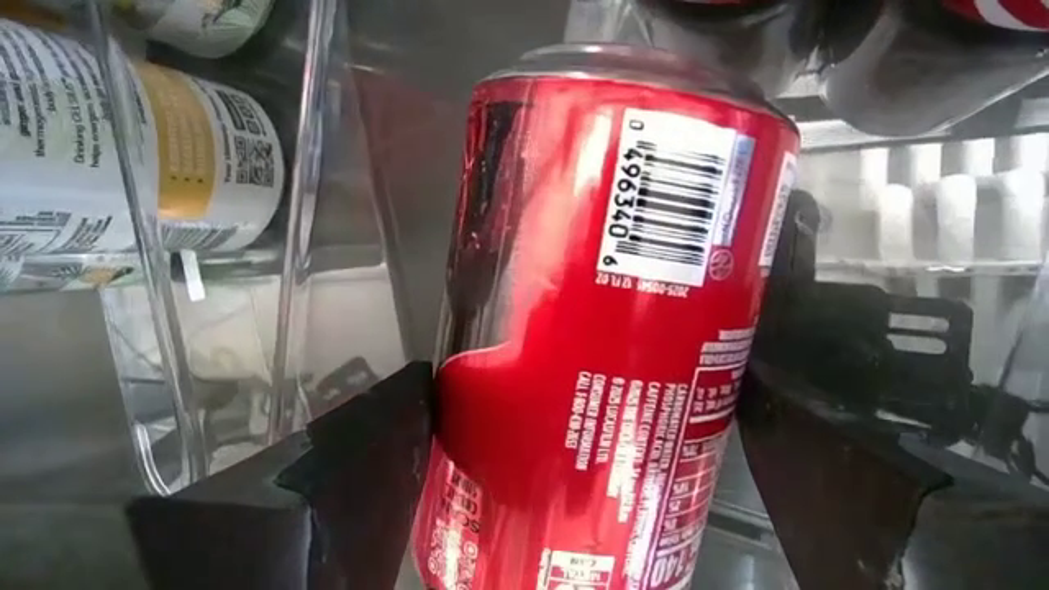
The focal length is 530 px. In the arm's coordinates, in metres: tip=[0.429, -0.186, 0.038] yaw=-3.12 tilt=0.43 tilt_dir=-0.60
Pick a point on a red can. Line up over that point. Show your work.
Red can: pixel (607, 328)
Spot straight below the gripper: (584, 391)
Offset right in the image ≈ 0.010 m
Offset up in the image ≈ 0.018 m
Image right, in the arm's axes = (cos(yaw), sin(yaw)) = (cos(-3.12), sin(-3.12)) = (-1.000, -0.022)
Image up, in the arm's axes = (-sin(yaw), cos(yaw)) = (0.022, -1.000)
Move = offset right · image right + offset up · image up = 0.010 · (-1.000, -0.022) + 0.018 · (0.022, -1.000) = (-0.010, -0.018) m
Goal = tip + move = (0.429, -0.186) + (-0.010, -0.018) = (0.419, -0.204) m
Length of the move = √((-0.010)² + (-0.018)²) = 0.021 m
Lined up before moving (within 0.02 m)? 0.021 ≥ 0.02, so no
